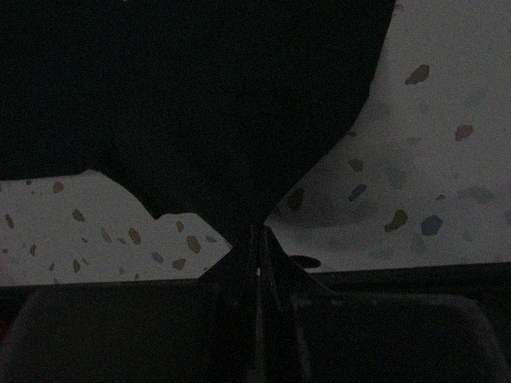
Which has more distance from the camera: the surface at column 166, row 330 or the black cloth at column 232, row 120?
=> black cloth at column 232, row 120
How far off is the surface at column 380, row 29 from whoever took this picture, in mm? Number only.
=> 189
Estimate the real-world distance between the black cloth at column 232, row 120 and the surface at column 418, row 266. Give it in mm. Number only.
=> 173
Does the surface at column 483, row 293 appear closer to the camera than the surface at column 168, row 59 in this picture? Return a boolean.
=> True
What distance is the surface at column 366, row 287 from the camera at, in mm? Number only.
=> 237
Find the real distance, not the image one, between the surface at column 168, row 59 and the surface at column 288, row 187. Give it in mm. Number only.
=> 139
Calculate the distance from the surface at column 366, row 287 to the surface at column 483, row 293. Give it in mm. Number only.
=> 74
